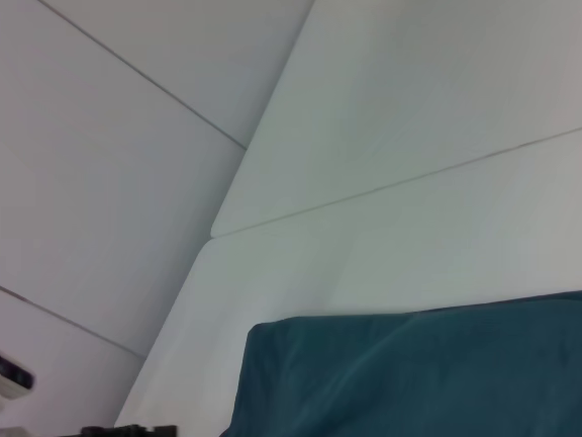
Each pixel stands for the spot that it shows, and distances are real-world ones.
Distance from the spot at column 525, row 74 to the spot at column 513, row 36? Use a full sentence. In the real scene, the spot at column 513, row 36 and the spot at column 525, row 74 are separated by 69 millimeters, point to point.
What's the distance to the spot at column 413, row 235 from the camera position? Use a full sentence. The spot at column 413, row 235 has a depth from the camera of 546 millimeters.
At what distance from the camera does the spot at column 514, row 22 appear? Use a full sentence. The spot at column 514, row 22 has a depth from the camera of 602 millimeters.
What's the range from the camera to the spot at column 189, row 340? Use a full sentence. The estimated depth of the spot at column 189, row 340 from the camera is 849 millimeters.
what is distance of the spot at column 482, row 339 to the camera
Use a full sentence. The spot at column 482, row 339 is at a depth of 412 millimeters.
